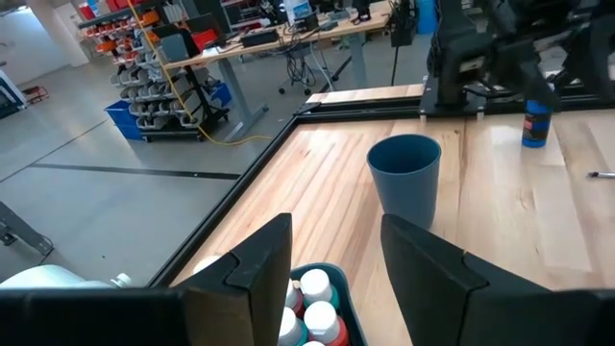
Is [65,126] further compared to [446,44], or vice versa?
[65,126]

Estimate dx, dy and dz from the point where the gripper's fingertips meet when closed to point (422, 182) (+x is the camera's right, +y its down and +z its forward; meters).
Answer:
(0.119, -0.012, 0.248)

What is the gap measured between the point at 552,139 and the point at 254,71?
194.99 inches

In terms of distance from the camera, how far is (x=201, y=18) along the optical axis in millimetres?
2763

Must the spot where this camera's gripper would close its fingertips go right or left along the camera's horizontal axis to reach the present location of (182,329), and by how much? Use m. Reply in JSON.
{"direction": "left", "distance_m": 0.025}

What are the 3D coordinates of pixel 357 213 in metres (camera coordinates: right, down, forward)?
(0.077, 0.061, 0.500)

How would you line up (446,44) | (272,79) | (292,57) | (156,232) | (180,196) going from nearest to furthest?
(446,44) → (156,232) → (180,196) → (292,57) → (272,79)

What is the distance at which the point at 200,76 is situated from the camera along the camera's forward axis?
3234 mm

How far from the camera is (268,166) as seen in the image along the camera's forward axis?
698 millimetres

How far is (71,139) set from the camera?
14.169 ft

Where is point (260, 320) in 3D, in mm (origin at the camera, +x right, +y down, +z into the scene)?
(-11, 32, 68)

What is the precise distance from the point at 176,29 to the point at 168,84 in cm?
55.1

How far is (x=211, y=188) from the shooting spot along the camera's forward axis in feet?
8.091

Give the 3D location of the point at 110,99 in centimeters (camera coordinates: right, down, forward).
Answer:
(-315.4, -120.3, 486.2)

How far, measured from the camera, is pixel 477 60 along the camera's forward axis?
1.107 ft

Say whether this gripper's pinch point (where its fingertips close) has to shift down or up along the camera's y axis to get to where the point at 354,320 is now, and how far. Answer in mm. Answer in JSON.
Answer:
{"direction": "down", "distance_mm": 122}

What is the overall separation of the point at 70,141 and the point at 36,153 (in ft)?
1.328

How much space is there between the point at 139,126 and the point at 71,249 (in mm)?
1645

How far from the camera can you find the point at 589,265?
0.338 m

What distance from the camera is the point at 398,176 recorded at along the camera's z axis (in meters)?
0.351

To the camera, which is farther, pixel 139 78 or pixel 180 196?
pixel 139 78

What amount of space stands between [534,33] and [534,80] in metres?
0.056

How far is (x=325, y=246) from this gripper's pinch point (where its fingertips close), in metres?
0.364

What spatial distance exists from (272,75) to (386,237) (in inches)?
186.90

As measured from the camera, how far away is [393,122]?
71.0 centimetres

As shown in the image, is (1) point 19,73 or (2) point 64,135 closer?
(2) point 64,135

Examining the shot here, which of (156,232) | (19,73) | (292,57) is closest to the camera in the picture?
(156,232)
